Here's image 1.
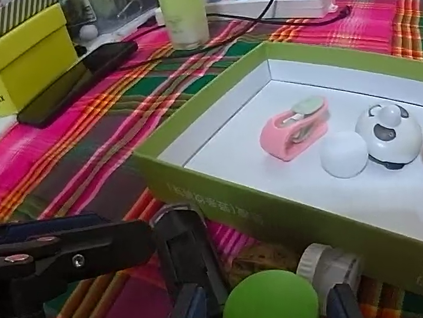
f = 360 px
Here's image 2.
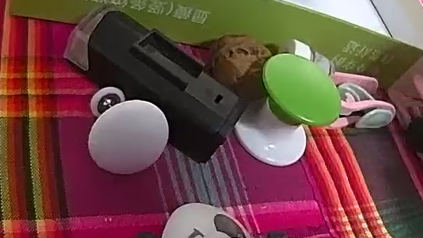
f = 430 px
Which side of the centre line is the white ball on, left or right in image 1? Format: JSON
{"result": "right"}
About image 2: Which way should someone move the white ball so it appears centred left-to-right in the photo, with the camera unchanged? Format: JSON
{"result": "right"}
